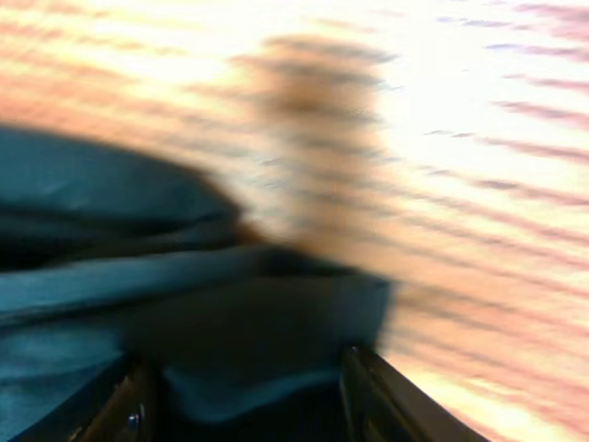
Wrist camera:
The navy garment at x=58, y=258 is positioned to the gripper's left.
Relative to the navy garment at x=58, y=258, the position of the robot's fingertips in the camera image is lower.
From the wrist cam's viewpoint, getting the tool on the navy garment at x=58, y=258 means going up.
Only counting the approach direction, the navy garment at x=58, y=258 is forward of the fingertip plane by 3.1cm.
